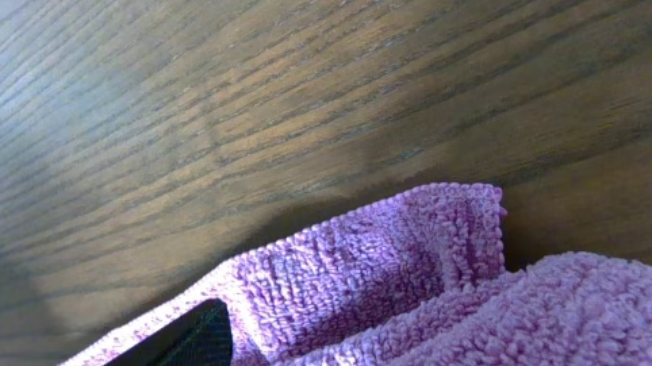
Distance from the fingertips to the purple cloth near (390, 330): 1.3 cm.
